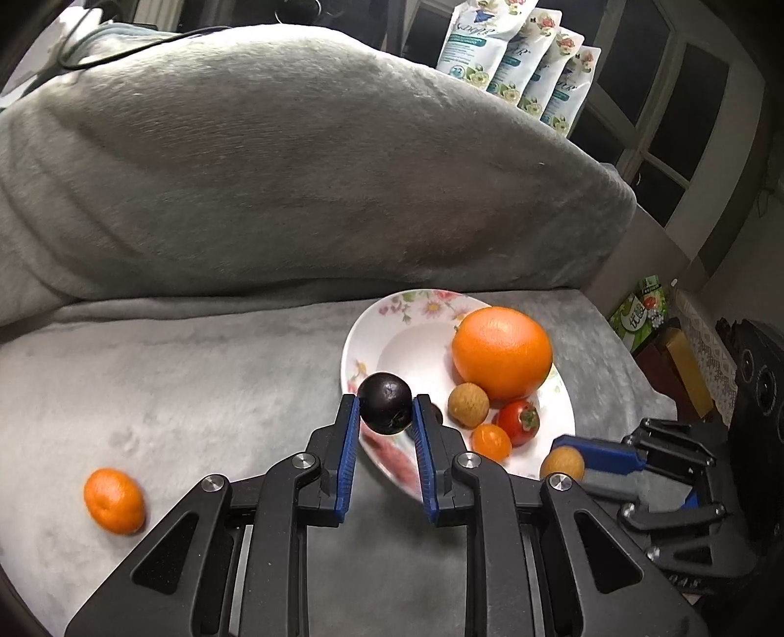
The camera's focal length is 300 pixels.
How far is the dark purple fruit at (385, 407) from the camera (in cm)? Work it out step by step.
True size ≈ 2.7 cm
Endpoints: (380, 372), (390, 435)
Size in the image = √((390 − 380)² + (435 − 372)²) = 64 px
Depth = focal length × true size ÷ size in the image = 300 × 2.7 ÷ 64 = 12.7 cm
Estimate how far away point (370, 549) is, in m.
0.129
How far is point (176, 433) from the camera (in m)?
0.138
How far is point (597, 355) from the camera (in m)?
0.309
